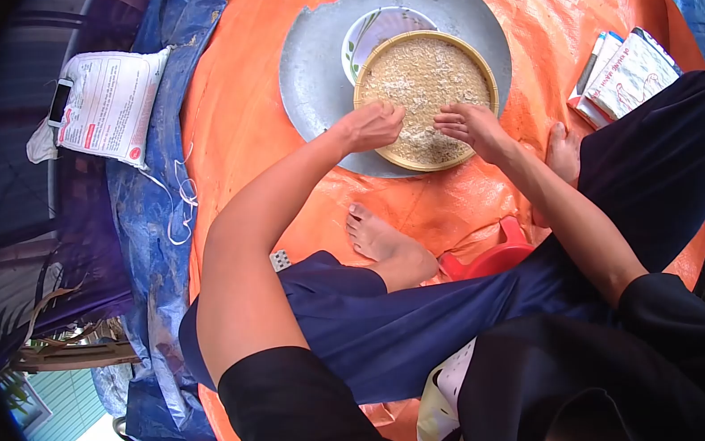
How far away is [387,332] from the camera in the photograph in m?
0.26

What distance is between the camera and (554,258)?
30.6 centimetres

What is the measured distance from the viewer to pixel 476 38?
44.7cm

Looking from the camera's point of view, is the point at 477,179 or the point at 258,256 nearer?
the point at 258,256

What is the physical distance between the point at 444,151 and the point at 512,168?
18.6 cm

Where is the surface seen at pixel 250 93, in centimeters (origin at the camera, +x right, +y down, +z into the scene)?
(-26.9, -31.8, 61.5)

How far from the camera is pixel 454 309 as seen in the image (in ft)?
1.01

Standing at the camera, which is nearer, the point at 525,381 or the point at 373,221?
the point at 525,381

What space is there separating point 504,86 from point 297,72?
446 millimetres

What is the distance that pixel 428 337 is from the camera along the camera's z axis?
0.926 ft

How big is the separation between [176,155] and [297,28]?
516mm

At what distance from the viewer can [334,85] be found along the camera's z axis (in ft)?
1.83

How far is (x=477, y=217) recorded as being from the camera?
539 mm

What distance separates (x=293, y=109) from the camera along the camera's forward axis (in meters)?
0.56

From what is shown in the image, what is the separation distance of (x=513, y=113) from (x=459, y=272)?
356 mm

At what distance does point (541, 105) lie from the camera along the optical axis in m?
0.46

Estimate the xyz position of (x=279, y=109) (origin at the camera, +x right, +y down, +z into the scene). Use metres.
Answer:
(-0.185, -0.267, 0.615)

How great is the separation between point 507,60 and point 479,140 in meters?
0.25

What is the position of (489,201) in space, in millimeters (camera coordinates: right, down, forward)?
(294, -42, 538)

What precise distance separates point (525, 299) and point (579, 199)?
0.15m

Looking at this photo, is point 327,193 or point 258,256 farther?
point 327,193
